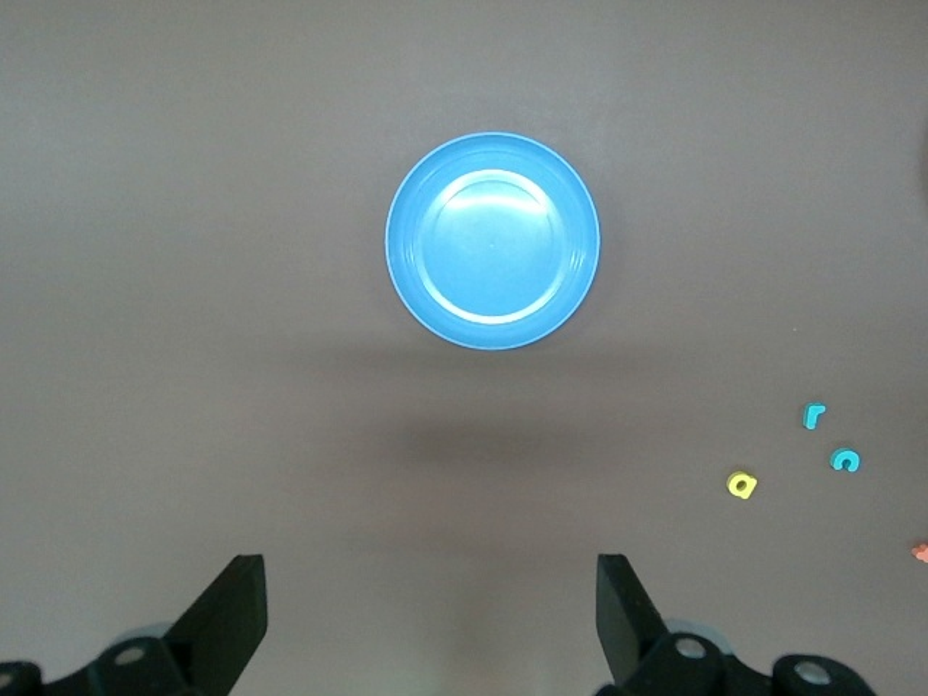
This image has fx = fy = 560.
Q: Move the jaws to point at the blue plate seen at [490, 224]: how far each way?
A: Jog 3.1 cm right and 15.3 cm up.
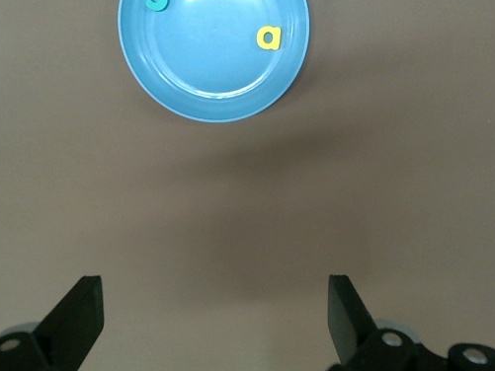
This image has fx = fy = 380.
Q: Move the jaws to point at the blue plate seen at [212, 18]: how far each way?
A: Jog 2.0 cm left and 16.8 cm up.
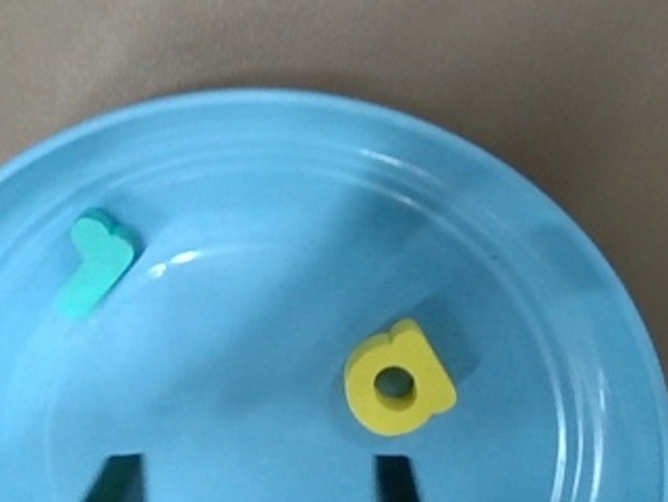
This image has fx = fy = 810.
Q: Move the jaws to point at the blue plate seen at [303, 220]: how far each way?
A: Jog 0.9 cm right and 5.3 cm up.
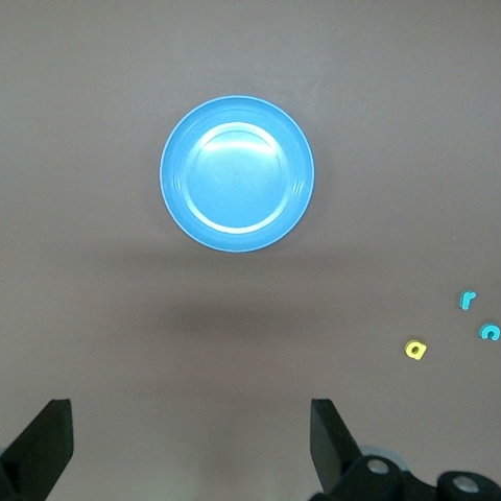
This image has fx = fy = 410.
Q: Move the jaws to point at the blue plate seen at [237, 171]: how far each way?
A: Jog 3.5 cm right and 13.9 cm up.
